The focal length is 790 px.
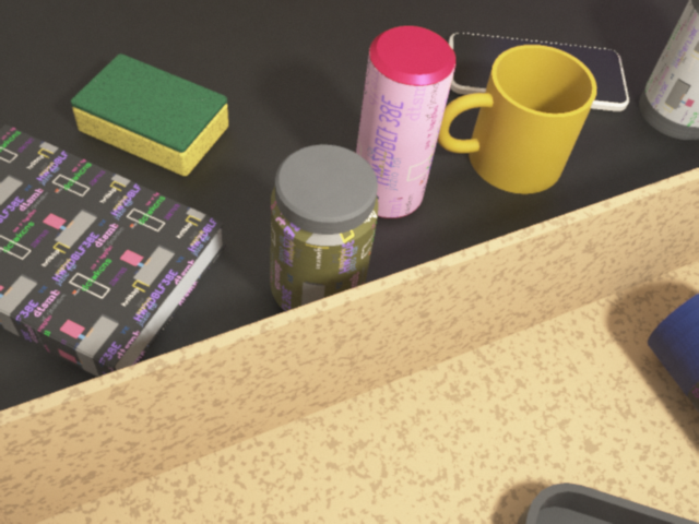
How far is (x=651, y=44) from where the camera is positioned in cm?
71.8

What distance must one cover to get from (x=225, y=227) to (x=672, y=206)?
0.293m

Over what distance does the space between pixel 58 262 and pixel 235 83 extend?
8.84 inches

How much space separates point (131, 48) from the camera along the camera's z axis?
2.154 feet

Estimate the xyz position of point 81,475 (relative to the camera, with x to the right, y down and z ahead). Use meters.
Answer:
(-0.138, 0.110, 0.405)

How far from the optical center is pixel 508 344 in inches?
20.34

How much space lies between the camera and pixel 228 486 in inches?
17.59

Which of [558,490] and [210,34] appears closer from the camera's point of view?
[558,490]

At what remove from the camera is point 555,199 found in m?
0.598

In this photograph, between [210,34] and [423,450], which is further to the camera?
[210,34]

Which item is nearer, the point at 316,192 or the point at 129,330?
the point at 316,192

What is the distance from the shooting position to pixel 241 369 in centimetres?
39.2

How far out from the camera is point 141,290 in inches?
19.32

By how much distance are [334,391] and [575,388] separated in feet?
0.513

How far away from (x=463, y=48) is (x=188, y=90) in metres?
0.243

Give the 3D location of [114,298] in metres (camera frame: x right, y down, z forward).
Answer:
(-0.145, 0.023, 0.486)

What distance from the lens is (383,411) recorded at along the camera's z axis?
482 millimetres
